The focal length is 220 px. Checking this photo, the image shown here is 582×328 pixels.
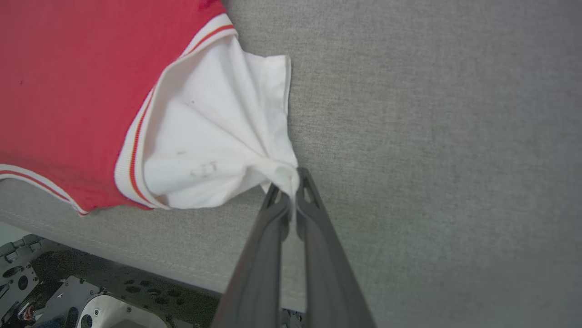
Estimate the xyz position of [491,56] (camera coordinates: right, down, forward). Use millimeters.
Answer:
(136, -71, 143)

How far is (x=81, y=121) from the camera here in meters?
0.15

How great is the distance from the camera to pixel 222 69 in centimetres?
14.1

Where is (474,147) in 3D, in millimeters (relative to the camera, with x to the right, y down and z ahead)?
(116, -9, 136)

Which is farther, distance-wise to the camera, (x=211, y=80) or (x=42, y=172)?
(x=42, y=172)

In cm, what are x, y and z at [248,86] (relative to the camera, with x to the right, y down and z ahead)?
(-2.7, -4.9, 14.4)

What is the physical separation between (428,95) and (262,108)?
4.28 inches

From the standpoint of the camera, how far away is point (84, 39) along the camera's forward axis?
162 mm

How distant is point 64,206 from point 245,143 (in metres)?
0.16

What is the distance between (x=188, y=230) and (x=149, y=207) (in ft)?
0.11

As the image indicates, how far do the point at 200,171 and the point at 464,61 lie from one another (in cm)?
18.4

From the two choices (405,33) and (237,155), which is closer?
(237,155)

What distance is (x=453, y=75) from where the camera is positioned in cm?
14.3

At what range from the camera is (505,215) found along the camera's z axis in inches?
5.14

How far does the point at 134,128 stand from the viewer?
0.14 metres

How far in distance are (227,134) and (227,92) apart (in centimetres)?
2.7

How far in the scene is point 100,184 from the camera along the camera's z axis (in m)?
0.15

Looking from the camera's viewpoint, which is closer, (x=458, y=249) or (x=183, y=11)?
(x=458, y=249)

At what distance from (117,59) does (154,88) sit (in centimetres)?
4.8

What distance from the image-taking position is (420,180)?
0.453 feet

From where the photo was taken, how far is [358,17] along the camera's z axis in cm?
15.6
